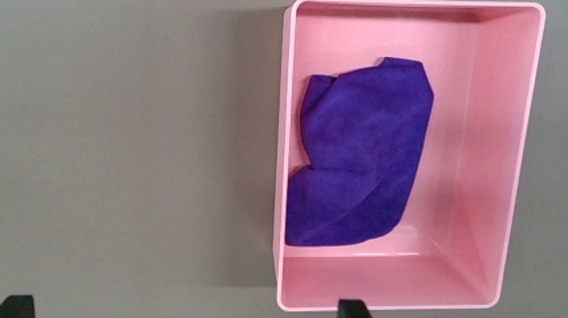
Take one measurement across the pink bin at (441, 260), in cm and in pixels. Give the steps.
Physical span ≈ 24.7 cm
Edges: (278, 151), (518, 161)
Span in pixels = sqrt((518 - 278)^2 + (161 - 151)^2) = 240 px
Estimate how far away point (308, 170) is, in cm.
58.6
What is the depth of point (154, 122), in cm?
58.3
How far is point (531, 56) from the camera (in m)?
0.495
